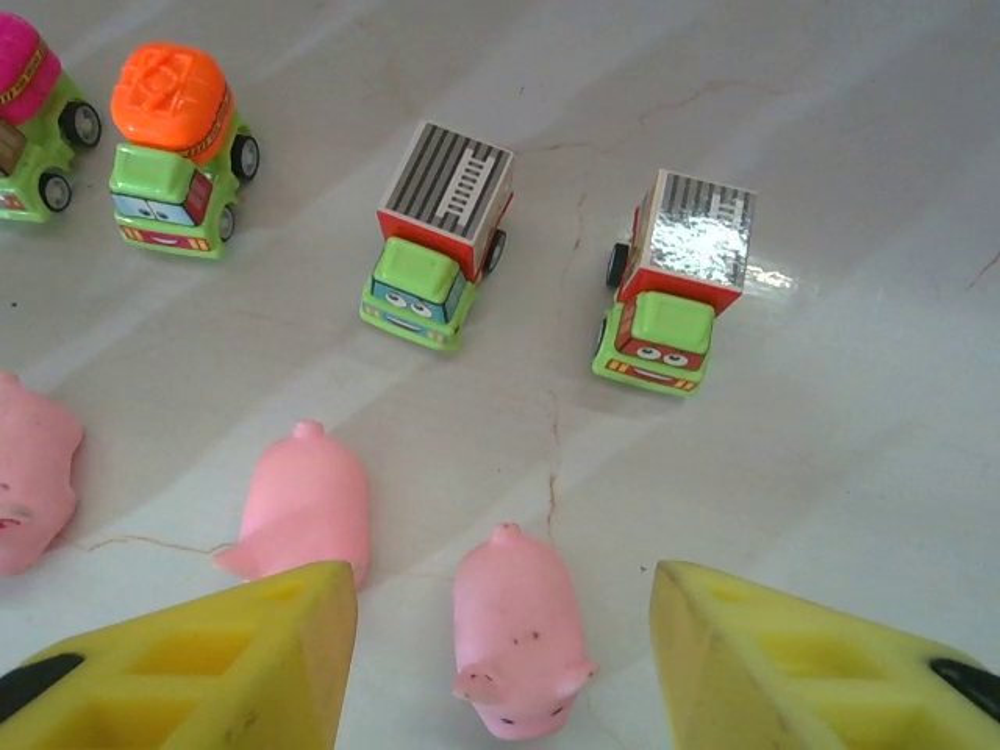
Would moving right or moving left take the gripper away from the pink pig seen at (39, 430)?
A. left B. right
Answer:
B. right
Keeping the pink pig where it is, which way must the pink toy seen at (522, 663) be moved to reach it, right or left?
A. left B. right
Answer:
A. left
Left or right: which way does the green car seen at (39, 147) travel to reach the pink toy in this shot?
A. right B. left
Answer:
A. right
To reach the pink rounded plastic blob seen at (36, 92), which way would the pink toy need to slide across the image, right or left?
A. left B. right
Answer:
A. left
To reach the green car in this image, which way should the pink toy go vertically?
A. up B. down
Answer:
A. up
